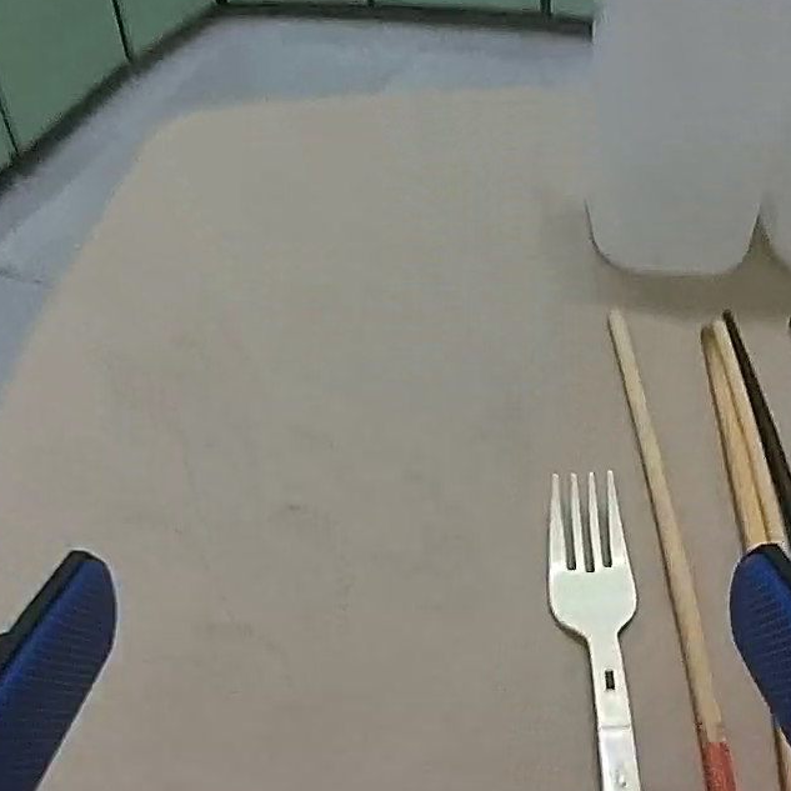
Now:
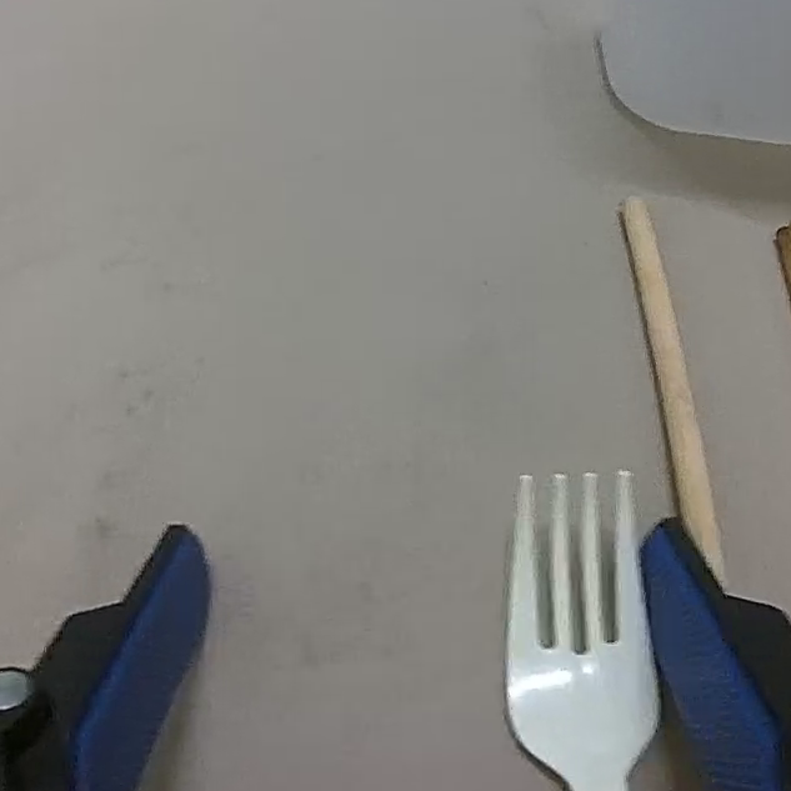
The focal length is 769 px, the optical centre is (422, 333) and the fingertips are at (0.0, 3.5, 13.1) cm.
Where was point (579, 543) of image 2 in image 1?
[587, 512]
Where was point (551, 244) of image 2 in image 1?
[561, 343]
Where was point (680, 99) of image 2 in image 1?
[637, 251]
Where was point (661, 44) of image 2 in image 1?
[625, 212]
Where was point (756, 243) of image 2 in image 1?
[690, 338]
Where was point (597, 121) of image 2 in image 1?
[587, 266]
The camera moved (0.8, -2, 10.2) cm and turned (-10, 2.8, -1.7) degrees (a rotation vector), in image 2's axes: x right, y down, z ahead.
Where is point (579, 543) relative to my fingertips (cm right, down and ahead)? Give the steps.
In image 1: (587, 512)
Lens distortion: small
With the camera's turn undone = (587, 512) rotated by (10, -2.8, 1.7) degrees = (541, 378)
Disparity in y = 378 − 543 = -165 px
Pixels from centre = 378 − 333 = 45 px
Depth = (focal length × move down − pixels from centre × move ahead) / disparity = (769 × (-2) − 45 × 10.2) / (-165) = (-1538 − 459) / (-165) = -1997 / (-165) = 12.1 cm
Right of the camera ≈ 2.6 cm
Down from the camera ≈ 3.4 cm
Offset = (right, down, depth) − fingertips = (2.6, 3.4, 12.1) − (0.0, 3.5, 13.1) = (2.6, -0.1, -1.0) cm
Between the fingers? maybe
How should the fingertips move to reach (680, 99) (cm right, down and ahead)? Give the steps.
In image 1: (637, 251)
Lens distortion: too large to triangulate
Depth by eye ≈ 17.8 cm
Right of the camera ≈ 6.4 cm
Down from the camera ≈ -5.9 cm
Offset = (right, down, depth) − fingertips = (6.4, -5.9, 17.8) − (0.0, 3.5, 13.1) = (6.4, -9.4, 4.7) cm
Between the fingers? no
